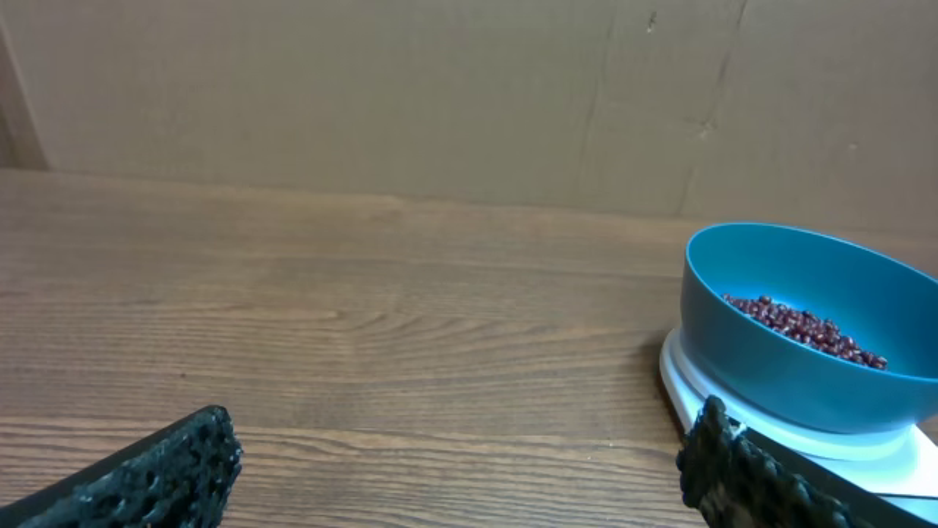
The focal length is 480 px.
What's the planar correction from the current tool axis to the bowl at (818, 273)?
right 10.5 in / down 3.6 in
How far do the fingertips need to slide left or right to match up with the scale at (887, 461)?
right 9.7 in
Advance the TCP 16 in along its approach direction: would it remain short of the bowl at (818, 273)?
no
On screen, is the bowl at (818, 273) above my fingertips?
yes
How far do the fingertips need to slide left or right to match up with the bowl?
right 10.5 in
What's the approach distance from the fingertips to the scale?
5.1 in
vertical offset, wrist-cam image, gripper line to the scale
down 6.0 in
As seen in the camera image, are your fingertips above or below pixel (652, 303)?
below
